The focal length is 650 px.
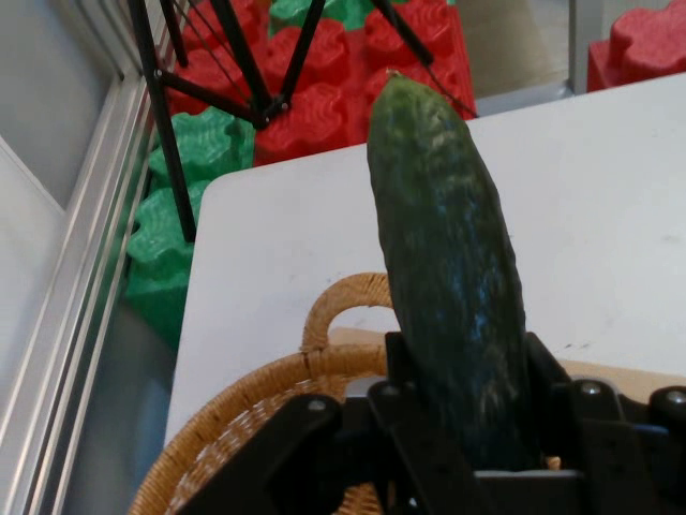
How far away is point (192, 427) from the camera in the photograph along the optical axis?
413mm

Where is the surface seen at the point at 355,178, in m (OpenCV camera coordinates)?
(0.012, -0.081, 0.667)

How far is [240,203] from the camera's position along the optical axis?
0.690 metres

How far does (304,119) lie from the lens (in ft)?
2.712

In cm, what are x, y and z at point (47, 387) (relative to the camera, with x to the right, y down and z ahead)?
(-27.7, 12.3, 61.2)

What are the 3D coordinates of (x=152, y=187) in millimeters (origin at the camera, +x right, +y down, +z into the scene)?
(-255, -93, 869)

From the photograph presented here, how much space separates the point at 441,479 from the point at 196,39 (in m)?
1.004

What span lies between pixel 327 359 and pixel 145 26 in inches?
16.36

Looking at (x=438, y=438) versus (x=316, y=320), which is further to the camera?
(x=316, y=320)

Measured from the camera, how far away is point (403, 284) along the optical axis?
0.157 meters

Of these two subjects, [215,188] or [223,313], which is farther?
[215,188]

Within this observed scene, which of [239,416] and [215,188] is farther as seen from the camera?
[215,188]

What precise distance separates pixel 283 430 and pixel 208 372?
45.2 centimetres

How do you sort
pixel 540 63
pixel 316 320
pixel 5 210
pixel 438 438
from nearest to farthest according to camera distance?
pixel 438 438 → pixel 316 320 → pixel 5 210 → pixel 540 63

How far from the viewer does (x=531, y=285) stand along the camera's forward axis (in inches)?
20.71

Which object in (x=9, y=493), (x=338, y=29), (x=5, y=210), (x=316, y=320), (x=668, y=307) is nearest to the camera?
(x=316, y=320)

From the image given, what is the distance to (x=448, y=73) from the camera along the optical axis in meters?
0.808

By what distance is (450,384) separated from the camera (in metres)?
0.150

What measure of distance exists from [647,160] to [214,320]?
41.3 centimetres

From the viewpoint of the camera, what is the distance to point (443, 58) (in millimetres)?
833

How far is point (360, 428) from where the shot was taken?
0.135 m

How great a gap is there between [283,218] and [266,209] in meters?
0.027

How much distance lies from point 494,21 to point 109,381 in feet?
4.426
